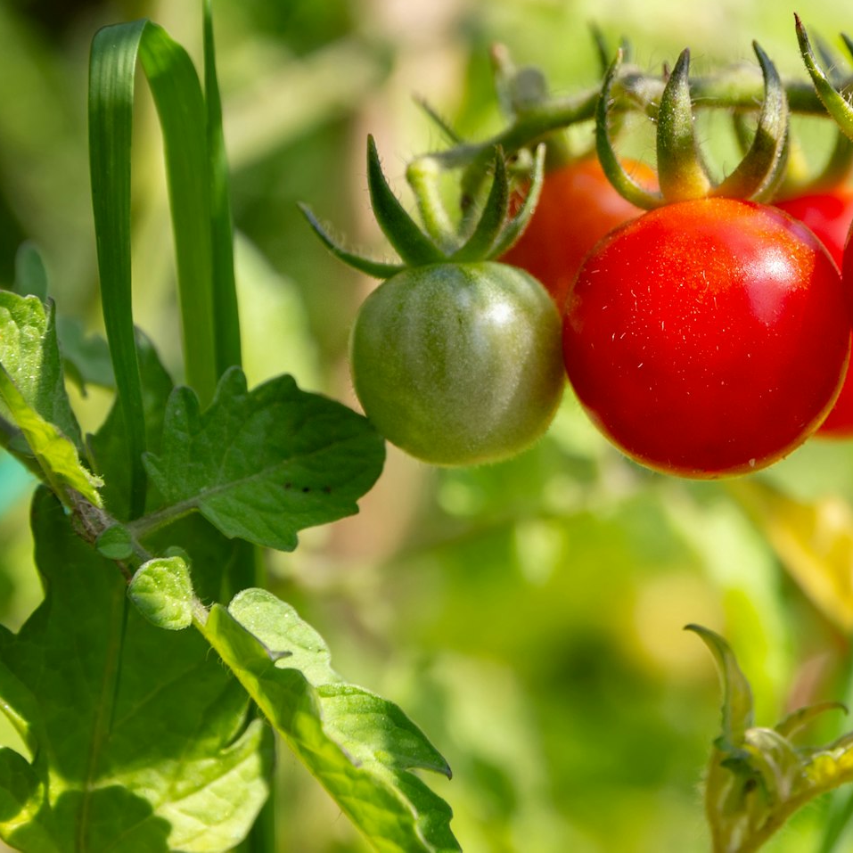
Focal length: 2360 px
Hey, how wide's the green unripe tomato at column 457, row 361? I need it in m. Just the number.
0.017
